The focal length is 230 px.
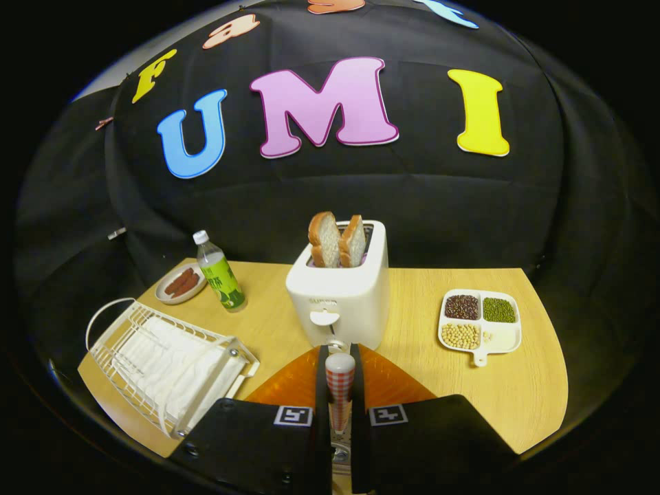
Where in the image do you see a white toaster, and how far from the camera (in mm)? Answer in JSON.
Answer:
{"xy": [341, 295], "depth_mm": 248}

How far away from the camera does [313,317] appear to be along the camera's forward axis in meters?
0.26

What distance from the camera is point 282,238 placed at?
66.4cm

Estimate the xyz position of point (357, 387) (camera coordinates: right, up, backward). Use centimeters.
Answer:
(1.2, -7.4, -8.4)

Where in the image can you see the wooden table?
(515, 392)

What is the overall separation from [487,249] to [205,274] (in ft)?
2.40

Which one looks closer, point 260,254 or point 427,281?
point 427,281

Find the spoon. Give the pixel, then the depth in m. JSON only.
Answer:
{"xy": [339, 392], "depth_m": 0.088}

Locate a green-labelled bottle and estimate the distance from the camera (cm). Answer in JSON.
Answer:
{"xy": [222, 278], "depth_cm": 41.8}

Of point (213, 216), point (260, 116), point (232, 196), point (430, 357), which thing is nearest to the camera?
point (430, 357)

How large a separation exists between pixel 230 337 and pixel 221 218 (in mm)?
509

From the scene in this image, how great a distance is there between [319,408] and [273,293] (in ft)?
1.52

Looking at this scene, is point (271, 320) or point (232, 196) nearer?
point (271, 320)

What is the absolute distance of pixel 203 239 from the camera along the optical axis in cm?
39.0

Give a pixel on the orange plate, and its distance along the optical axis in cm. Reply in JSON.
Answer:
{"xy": [285, 385], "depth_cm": 8.6}

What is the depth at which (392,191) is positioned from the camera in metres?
0.53

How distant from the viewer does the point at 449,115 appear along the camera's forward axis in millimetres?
390

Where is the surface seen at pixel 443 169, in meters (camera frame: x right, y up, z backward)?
(0.271, 0.222, -0.469)

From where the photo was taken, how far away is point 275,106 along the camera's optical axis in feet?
1.50

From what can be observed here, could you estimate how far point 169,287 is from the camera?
1.877ft

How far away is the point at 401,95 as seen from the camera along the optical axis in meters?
0.39

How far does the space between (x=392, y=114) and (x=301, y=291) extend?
482 millimetres

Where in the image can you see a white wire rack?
[165,361]
